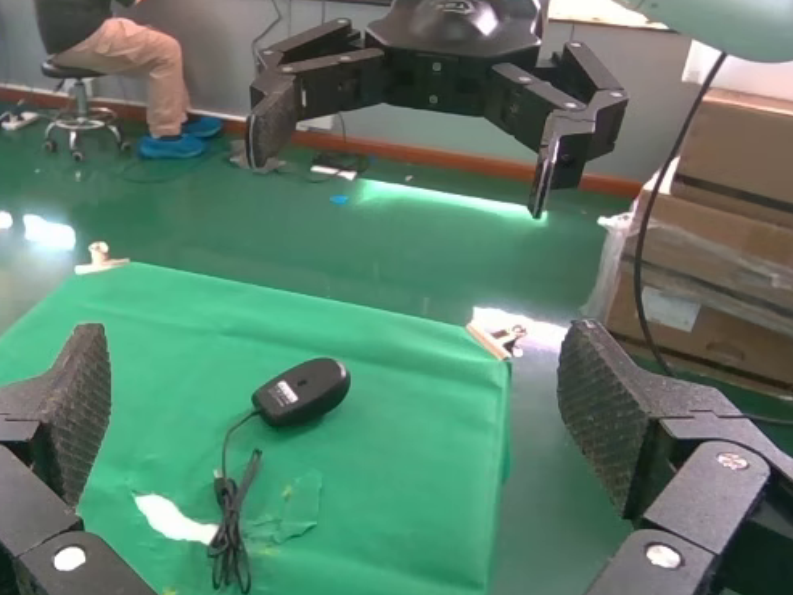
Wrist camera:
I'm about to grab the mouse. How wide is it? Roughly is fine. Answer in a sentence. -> The real width of the mouse is roughly 62 millimetres.
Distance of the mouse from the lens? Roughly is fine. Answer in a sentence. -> The camera sees the mouse at a depth of 737 millimetres.
